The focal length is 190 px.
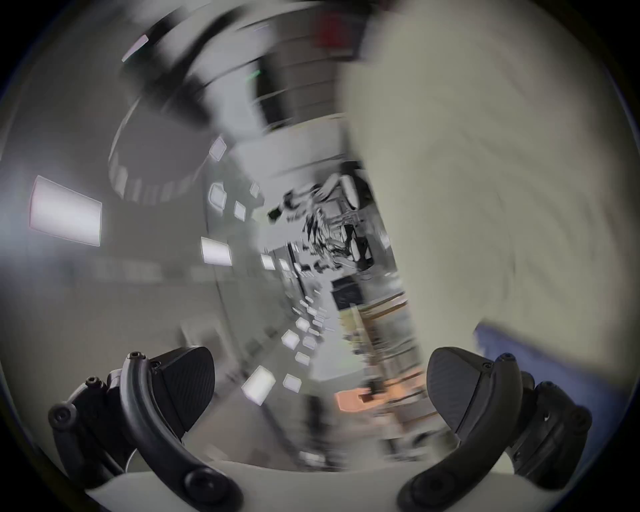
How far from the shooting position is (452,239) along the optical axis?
439mm

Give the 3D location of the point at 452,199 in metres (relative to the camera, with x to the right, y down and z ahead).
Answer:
(0.322, -0.139, 0.377)

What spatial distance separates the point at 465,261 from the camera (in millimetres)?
414

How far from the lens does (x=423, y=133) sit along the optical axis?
1.183ft

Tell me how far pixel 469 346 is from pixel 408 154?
687mm

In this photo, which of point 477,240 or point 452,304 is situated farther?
point 452,304

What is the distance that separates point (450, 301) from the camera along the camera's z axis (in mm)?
568

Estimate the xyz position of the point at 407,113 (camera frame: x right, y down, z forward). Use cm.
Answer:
(22.9, -37.6, 36.8)

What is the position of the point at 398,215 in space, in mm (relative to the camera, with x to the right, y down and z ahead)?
(348, -187, 790)

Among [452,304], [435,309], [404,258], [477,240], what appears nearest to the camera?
[477,240]

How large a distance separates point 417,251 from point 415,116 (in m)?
0.532

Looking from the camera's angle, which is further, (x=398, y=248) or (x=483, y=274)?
(x=398, y=248)

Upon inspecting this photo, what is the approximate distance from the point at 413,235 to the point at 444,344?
1.870 ft

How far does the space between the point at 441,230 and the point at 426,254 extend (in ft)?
0.618

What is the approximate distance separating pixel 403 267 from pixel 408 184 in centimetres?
56.4

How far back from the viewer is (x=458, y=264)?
45.0cm

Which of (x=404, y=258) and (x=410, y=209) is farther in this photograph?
(x=404, y=258)

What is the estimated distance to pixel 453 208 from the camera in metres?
0.386

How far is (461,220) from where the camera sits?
37.4 centimetres

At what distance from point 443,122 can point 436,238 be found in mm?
355

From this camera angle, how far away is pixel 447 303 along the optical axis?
23.55 inches

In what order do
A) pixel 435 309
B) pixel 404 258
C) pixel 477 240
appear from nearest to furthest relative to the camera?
pixel 477 240
pixel 435 309
pixel 404 258

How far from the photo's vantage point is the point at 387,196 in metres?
0.817
